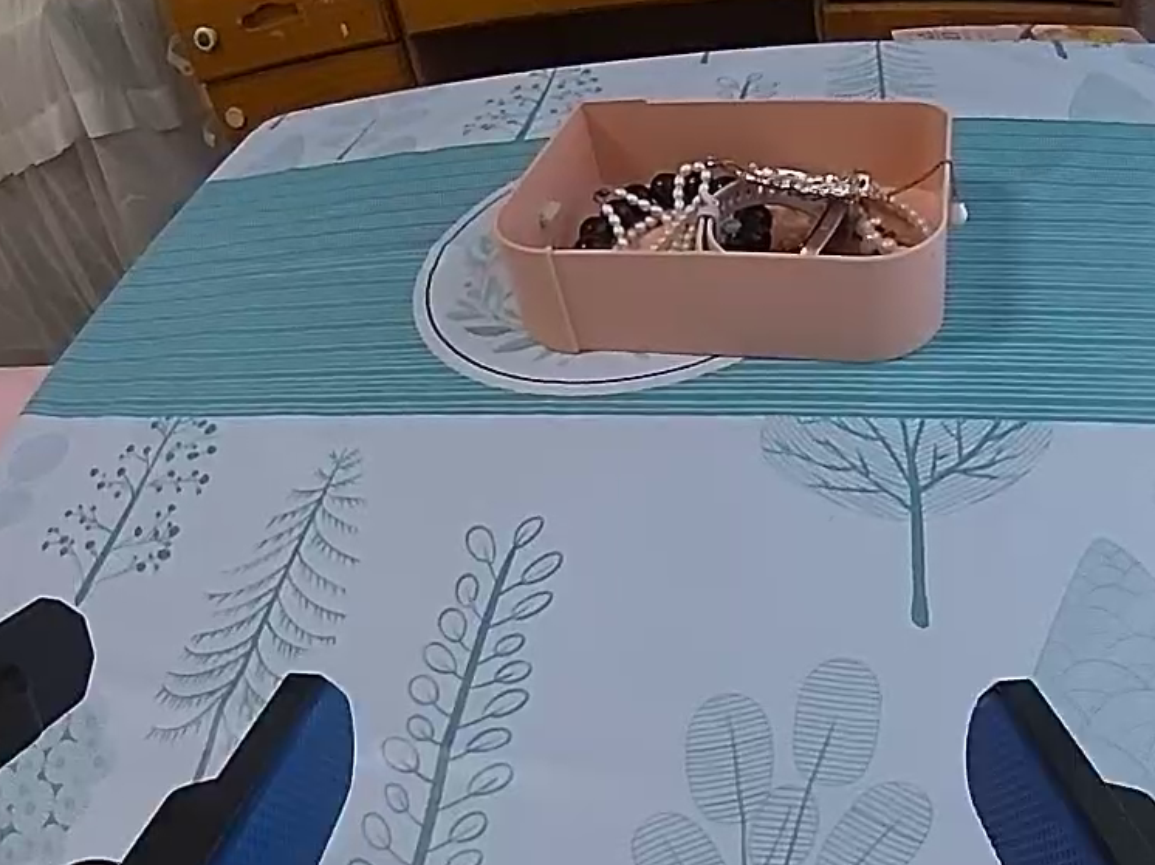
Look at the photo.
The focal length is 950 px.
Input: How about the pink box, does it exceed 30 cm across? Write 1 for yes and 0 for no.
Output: 0
